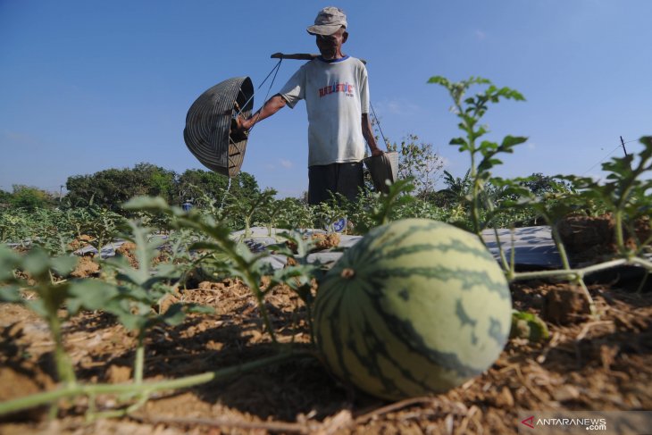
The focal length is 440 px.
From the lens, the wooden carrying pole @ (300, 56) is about 2.25 m away.
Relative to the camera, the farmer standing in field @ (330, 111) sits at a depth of 2.07 m.
